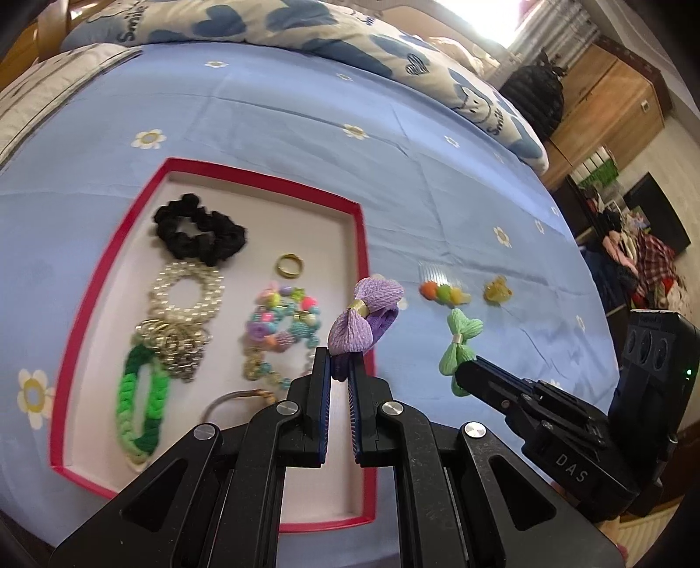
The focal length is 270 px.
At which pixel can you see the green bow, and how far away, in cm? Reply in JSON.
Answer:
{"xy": [459, 338], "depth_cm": 15.9}

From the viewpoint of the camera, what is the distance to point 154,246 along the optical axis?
18.9 centimetres

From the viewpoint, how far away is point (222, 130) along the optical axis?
28.6 centimetres

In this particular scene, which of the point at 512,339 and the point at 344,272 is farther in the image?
the point at 512,339

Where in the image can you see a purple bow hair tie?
[365,316]

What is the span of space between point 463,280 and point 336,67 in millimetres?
665

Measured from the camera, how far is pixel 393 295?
13.3 centimetres

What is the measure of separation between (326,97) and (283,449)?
0.557m

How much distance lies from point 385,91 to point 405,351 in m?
0.690

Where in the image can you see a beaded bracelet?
(280, 327)

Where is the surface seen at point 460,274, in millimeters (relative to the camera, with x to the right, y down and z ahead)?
(159, -19, 326)

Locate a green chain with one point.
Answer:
(140, 402)

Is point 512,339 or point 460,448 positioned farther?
point 512,339

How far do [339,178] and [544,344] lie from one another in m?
0.406

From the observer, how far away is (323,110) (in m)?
0.398

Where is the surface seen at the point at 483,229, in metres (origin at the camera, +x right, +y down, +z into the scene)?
(0.255, -0.103, 0.415)

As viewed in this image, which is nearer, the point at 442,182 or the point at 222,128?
the point at 222,128

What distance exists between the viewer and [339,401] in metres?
0.188

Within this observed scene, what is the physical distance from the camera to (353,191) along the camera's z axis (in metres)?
0.319

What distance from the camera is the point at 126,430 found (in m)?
0.107

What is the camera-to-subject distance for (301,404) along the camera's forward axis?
8.4cm

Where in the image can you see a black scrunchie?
[199, 229]

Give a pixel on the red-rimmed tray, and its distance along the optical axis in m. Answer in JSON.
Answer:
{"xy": [365, 262], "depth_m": 0.235}
